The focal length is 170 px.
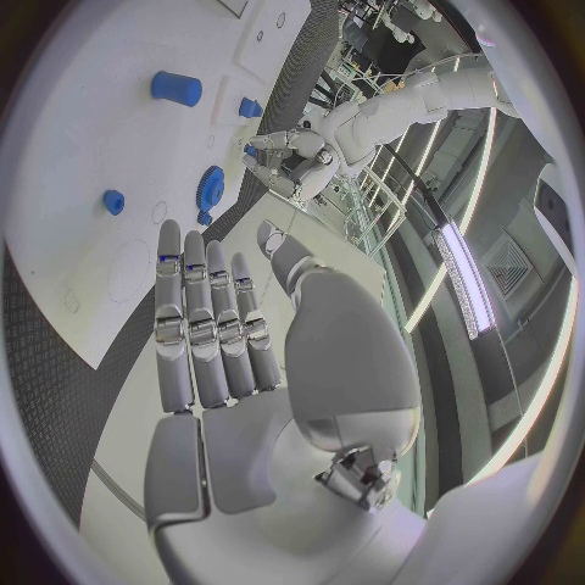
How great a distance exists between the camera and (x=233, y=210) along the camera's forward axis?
41.8 cm

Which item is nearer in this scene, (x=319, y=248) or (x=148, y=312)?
(x=148, y=312)

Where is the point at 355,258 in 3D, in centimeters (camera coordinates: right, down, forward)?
(54.9, -20.9, 122.9)

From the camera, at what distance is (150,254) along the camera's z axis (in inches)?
6.40

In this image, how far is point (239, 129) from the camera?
0.22 metres

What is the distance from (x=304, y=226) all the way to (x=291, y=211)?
14.1 cm

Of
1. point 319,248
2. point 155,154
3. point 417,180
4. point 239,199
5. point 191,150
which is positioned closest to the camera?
point 155,154

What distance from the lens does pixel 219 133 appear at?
0.18 metres

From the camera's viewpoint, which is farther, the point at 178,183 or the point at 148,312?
the point at 148,312

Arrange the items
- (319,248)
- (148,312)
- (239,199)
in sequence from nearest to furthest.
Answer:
(148,312)
(239,199)
(319,248)

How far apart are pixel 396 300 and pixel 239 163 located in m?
2.17

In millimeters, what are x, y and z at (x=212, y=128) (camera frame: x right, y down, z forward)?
(-95, -168, 158)

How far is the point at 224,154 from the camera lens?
8.73 inches

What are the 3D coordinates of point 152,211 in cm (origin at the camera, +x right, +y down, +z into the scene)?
(-14.5, -7.0, 13.6)

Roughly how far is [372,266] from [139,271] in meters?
1.40

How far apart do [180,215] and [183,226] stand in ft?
0.06

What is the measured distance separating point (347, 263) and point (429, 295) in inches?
37.22

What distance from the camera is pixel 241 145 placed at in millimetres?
256

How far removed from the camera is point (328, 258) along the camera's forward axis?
1.22m

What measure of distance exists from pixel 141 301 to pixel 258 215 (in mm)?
1112

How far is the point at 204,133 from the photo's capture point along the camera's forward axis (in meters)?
0.15

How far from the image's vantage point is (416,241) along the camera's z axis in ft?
6.90

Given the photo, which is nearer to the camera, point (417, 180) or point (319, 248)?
point (417, 180)
